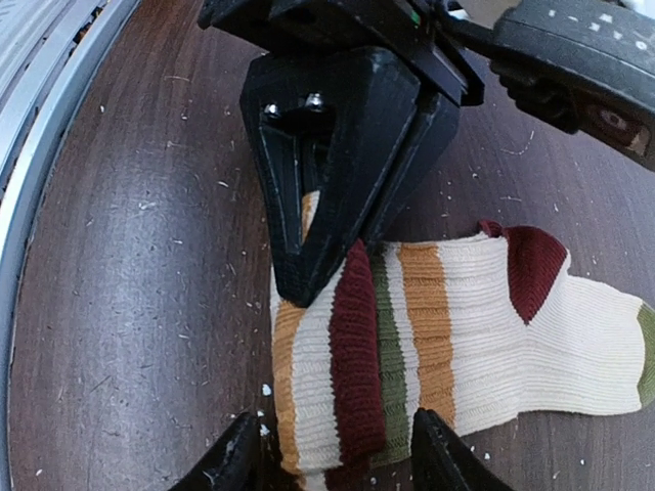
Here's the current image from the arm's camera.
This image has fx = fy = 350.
Prompt: How far is the socks near x=461, y=318 away from the point at x=226, y=350? Reply in plain English.
Response: Roughly 9.1 cm.

Prompt: Straight-line distance, the cuff near x=357, y=349 to the point at x=402, y=318? Reply in plain English.
Response: Close to 3.2 cm.

Prompt: How far from the camera would you say the cuff near x=357, y=349 is? Reply in plain English.
Response: Somewhere near 10.0 cm.

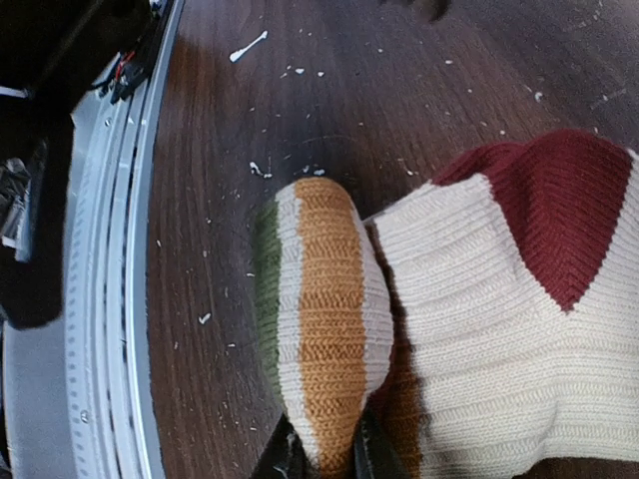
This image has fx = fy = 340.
Prompt: How far is the metal rail near x=111, y=300 away from the point at x=243, y=291? Reply in plain English.
Response: Roughly 12.8 cm.

Prompt: Straight-line distance, the point at x=305, y=183 to the point at x=572, y=24? Reply in plain English.
Response: Close to 13.0 cm.

Prompt: How far from the camera would you say the metal rail near x=111, y=300 is? Reply in plain English.
Response: Somewhere near 19.9 cm.

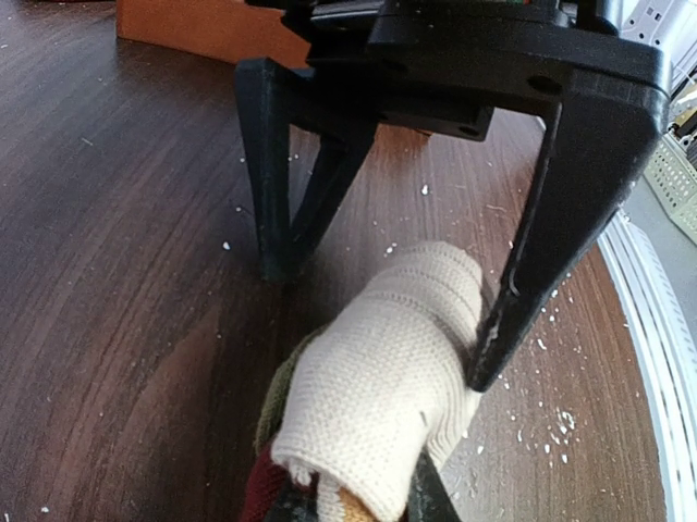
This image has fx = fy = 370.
Prompt: How far is the socks near x=381, y=371 away from the point at x=599, y=455? Reply in plain English.
Response: Roughly 16.0 cm.

Prompt: Straight-line distance, the point at x=536, y=179 to the point at x=417, y=78? Reply in plain English.
Response: Close to 4.3 cm.

Prompt: How far from the camera would you say the socks near x=381, y=371 is? Reply in plain English.
Response: Somewhere near 7.6 cm.

